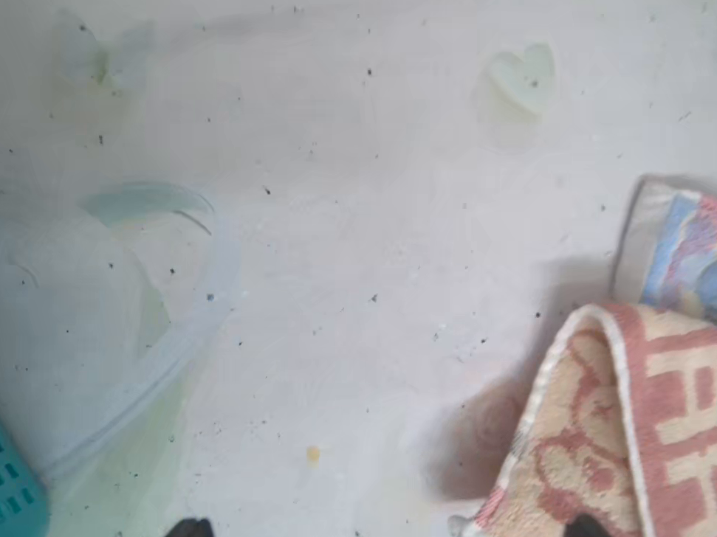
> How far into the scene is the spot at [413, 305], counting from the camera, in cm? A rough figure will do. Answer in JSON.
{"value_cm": 23}
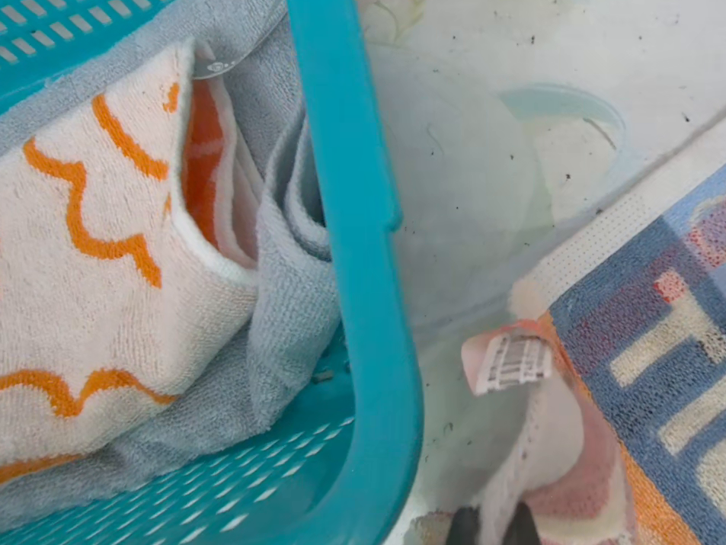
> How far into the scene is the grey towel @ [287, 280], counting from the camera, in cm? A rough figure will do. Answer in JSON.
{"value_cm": 16}
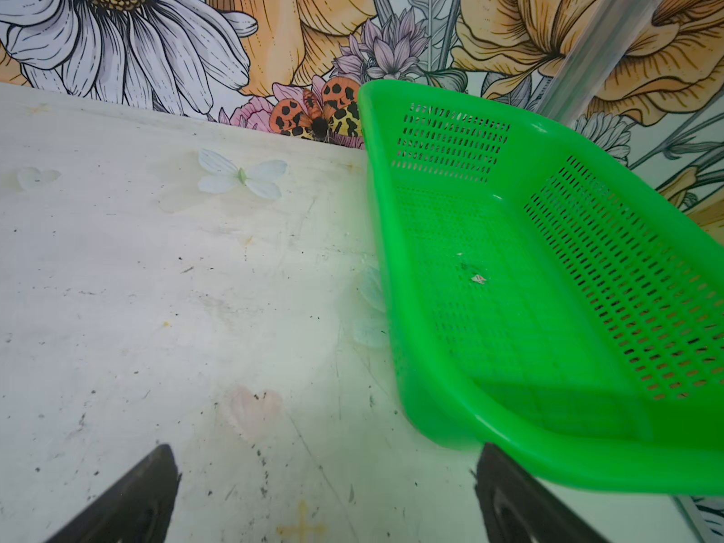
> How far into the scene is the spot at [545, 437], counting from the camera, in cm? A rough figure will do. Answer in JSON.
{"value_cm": 12}
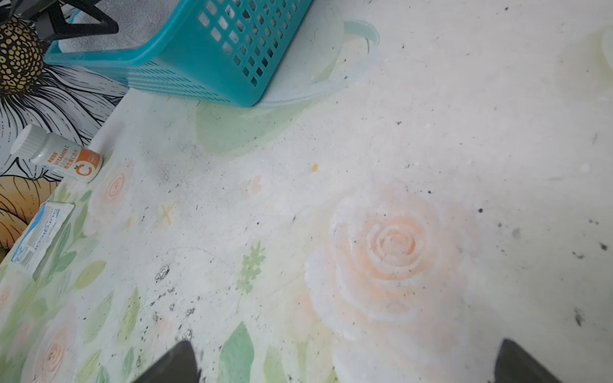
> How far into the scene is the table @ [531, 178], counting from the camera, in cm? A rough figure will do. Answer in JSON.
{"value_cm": 14}
